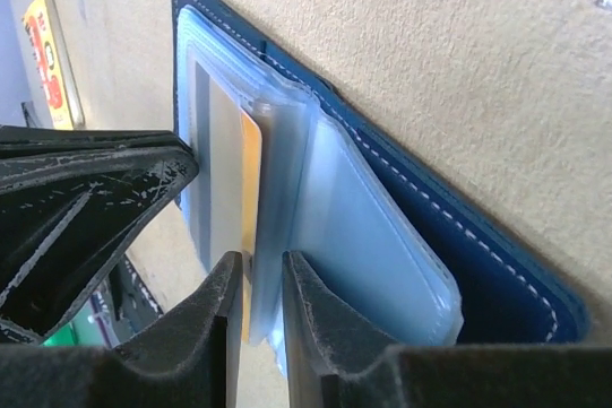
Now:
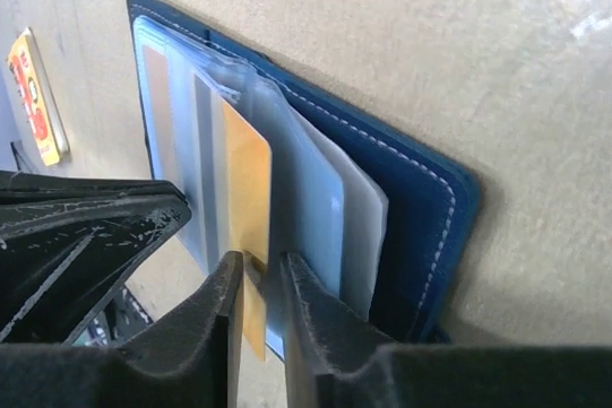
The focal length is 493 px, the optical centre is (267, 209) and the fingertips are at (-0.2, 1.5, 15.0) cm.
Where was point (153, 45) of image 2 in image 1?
[199, 45]
